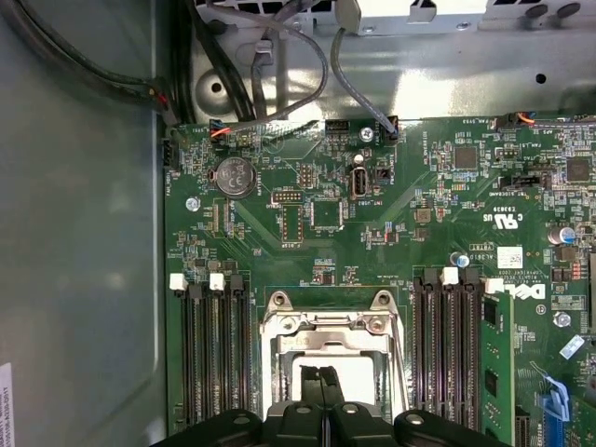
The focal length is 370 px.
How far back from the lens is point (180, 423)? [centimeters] 20.0 centimeters
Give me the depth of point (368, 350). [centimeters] 19.0 centimeters
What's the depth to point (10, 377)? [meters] 0.102 meters
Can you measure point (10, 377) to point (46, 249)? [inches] 1.5 inches
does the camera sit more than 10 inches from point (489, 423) no
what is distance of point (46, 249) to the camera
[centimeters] 11.7 centimeters
